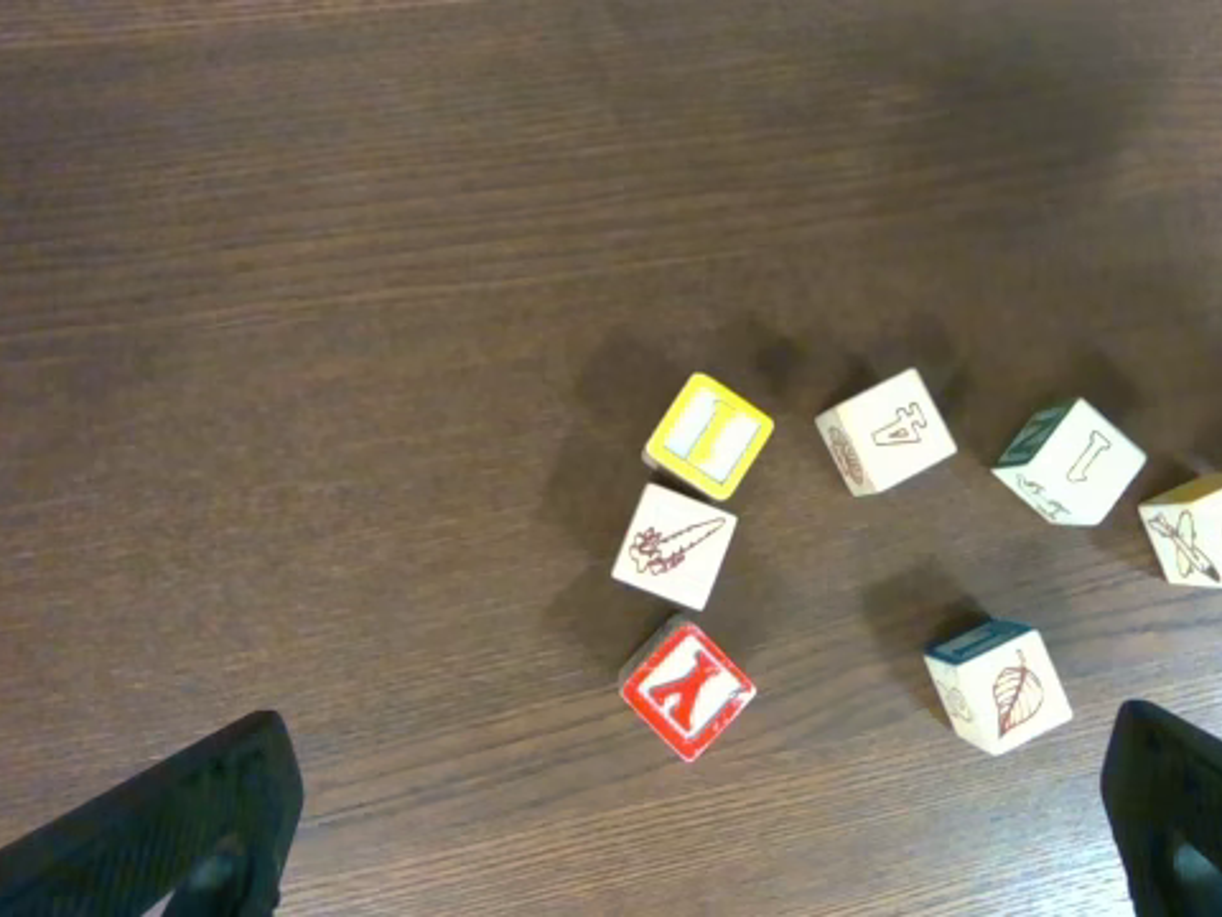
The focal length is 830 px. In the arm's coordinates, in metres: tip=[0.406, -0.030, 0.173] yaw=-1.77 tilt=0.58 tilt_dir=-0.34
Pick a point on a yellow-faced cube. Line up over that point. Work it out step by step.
Yellow-faced cube: pixel (709, 441)
Spot straight below the gripper: (657, 635)
Offset right in the picture ≈ 0.015 m
Offset up in the picture ≈ 0.059 m
Picture right, in the arm's axes = (cos(yaw), sin(yaw)) = (cos(-1.77), sin(-1.77)) = (-0.198, -0.980)
Picture up, in the arm's axes = (-sin(yaw), cos(yaw)) = (0.980, -0.198)
Move = offset right · picture right + offset up · picture up = 0.015 · (-0.198, -0.980) + 0.059 · (0.980, -0.198) = (0.055, -0.026) m
Goal = tip + move = (0.406, -0.030) + (0.055, -0.026) = (0.461, -0.056) m
Distance to move = √(0.055² + (-0.026)²) = 0.061 m
Lined up before moving (within 0.02 m)? 0.061 ≥ 0.02, so no
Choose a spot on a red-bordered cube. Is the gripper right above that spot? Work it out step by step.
Red-bordered cube: pixel (686, 686)
Spot straight below the gripper: (657, 635)
Offset right in the picture ≈ 0.009 m
Offset up in the picture ≈ -0.014 m
Picture right, in the arm's axes = (cos(yaw), sin(yaw)) = (cos(-1.77), sin(-1.77)) = (-0.198, -0.980)
Picture up, in the arm's axes = (-sin(yaw), cos(yaw)) = (0.980, -0.198)
Move = offset right · picture right + offset up · picture up = 0.009 · (-0.198, -0.980) + (-0.014) · (0.980, -0.198) = (-0.016, -0.006) m
Goal = tip + move = (0.406, -0.030) + (-0.016, -0.006) = (0.390, -0.036) m
Distance to move = √((-0.016)² + (-0.006)²) = 0.017 m
Lined up (within 0.02 m)? 0.017 < 0.02, so yes
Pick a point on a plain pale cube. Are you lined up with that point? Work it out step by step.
Plain pale cube: pixel (1218, 526)
Spot straight below the gripper: (657, 635)
Offset right in the picture ≈ 0.183 m
Offset up in the picture ≈ 0.036 m
Picture right, in the arm's axes = (cos(yaw), sin(yaw)) = (cos(-1.77), sin(-1.77)) = (-0.198, -0.980)
Picture up, in the arm's axes = (-sin(yaw), cos(yaw)) = (0.980, -0.198)
Move = offset right · picture right + offset up · picture up = 0.183 · (-0.198, -0.980) + 0.036 · (0.980, -0.198) = (-0.001, -0.186) m
Goal = tip + move = (0.406, -0.030) + (-0.001, -0.186) = (0.405, -0.216) m
Distance to move = √((-0.001)² + (-0.186)²) = 0.186 m
Lined up (within 0.02 m)? 0.186 ≥ 0.02, so no
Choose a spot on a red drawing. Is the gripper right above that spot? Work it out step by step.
Red drawing: pixel (650, 543)
Spot straight below the gripper: (657, 635)
Offset right in the picture ≈ -0.003 m
Offset up in the picture ≈ 0.028 m
Picture right, in the arm's axes = (cos(yaw), sin(yaw)) = (cos(-1.77), sin(-1.77)) = (-0.198, -0.980)
Picture up, in the arm's axes = (-sin(yaw), cos(yaw)) = (0.980, -0.198)
Move = offset right · picture right + offset up · picture up = -0.003 · (-0.198, -0.980) + 0.028 · (0.980, -0.198) = (0.028, -0.003) m
Goal = tip + move = (0.406, -0.030) + (0.028, -0.003) = (0.434, -0.033) m
Distance to move = √(0.028² + (-0.003)²) = 0.028 m
Lined up (within 0.02 m)? 0.028 ≥ 0.02, so no
